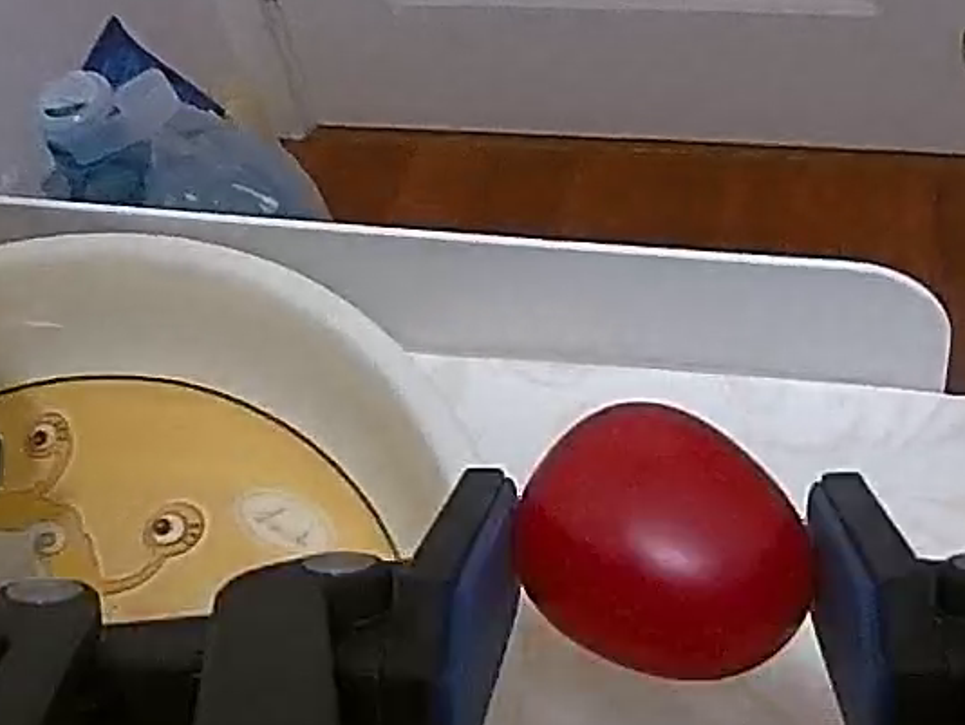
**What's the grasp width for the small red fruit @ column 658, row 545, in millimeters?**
about 31mm

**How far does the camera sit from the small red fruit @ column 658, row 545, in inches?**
about 5.0in

